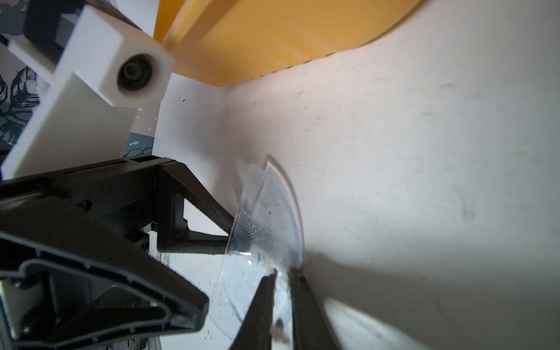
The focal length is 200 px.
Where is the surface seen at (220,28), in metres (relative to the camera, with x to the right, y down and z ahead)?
(-0.027, -0.062, 0.090)

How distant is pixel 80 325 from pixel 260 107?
13.7 cm

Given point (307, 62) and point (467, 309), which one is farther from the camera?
point (307, 62)

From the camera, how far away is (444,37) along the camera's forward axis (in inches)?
2.53

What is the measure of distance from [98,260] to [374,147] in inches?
4.22

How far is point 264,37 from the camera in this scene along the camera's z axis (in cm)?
9.1

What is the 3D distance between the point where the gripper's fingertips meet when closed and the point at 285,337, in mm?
29

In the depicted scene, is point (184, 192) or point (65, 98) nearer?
point (65, 98)

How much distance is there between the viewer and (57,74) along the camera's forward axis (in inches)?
2.97

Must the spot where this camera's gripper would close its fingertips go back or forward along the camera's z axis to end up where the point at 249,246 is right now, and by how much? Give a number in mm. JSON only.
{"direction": "forward", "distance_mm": 29}

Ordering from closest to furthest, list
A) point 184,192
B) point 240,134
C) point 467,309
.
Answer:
1. point 467,309
2. point 184,192
3. point 240,134

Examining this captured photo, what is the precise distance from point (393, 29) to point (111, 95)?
0.116m

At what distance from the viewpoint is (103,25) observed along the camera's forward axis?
7.1cm

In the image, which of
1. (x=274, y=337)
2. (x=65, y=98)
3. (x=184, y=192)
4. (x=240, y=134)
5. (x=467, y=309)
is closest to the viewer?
(x=467, y=309)

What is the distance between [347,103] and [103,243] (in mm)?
110

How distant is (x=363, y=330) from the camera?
0.077 m

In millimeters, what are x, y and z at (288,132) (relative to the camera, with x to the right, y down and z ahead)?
(5, -23, 118)

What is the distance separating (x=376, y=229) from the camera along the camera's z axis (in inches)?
3.01

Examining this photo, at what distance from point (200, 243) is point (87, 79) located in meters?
0.100

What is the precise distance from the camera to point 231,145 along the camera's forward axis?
0.174 metres

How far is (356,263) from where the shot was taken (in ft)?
0.269

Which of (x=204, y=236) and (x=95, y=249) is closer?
(x=95, y=249)

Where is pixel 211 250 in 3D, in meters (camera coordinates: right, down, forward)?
(-0.046, 0.049, 0.134)

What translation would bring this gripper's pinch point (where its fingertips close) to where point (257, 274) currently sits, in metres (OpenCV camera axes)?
(-0.015, 0.008, 0.026)

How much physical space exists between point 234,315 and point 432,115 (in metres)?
0.149

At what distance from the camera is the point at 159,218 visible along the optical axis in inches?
5.32

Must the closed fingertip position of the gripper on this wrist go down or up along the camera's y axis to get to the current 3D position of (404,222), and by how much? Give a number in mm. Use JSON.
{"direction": "up", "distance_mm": 34}
